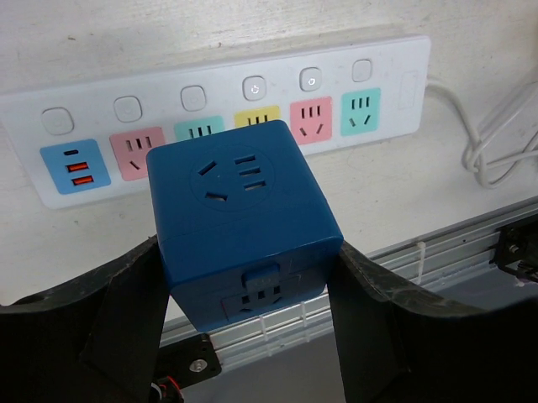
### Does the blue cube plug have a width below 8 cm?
Yes.

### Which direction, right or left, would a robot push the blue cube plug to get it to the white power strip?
Left.

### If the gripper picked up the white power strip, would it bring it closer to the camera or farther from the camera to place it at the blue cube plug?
Closer.

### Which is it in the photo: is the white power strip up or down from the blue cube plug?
Up.

